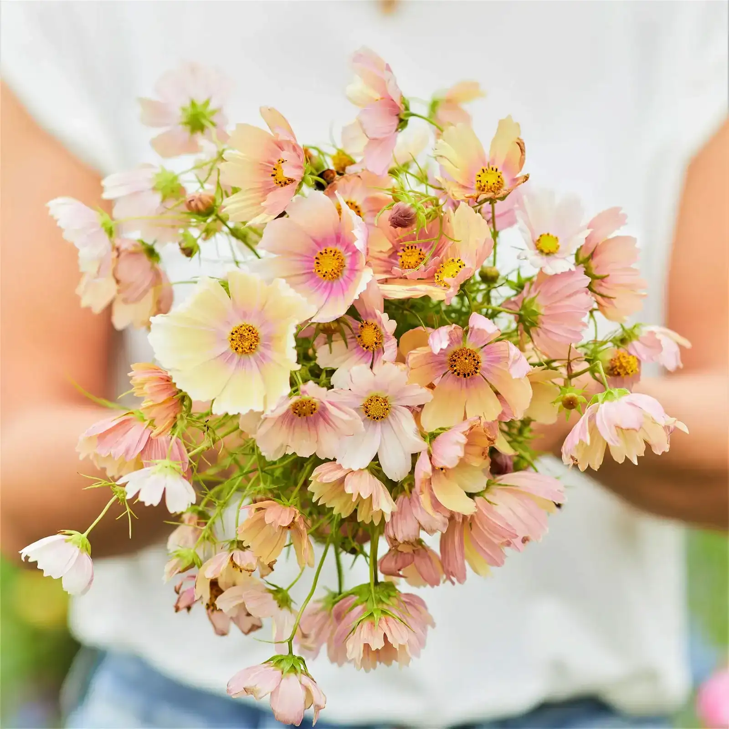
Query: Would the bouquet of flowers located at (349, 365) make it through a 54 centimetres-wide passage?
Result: yes
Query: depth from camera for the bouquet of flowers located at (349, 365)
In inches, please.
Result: around 17 inches
